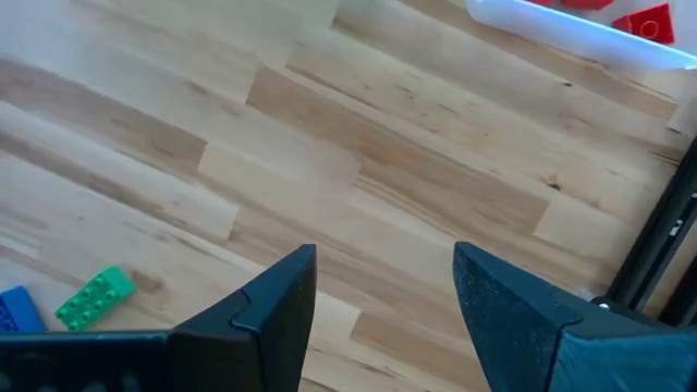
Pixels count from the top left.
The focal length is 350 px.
To slide the blue block near (20, 319) away from the centre of the photo, which side of it should you push on, right or left?
Answer: right
If I crop the image to keep only what lies right of the gripper, will the blue block near (20, 319) still be in the crop?
Answer: no
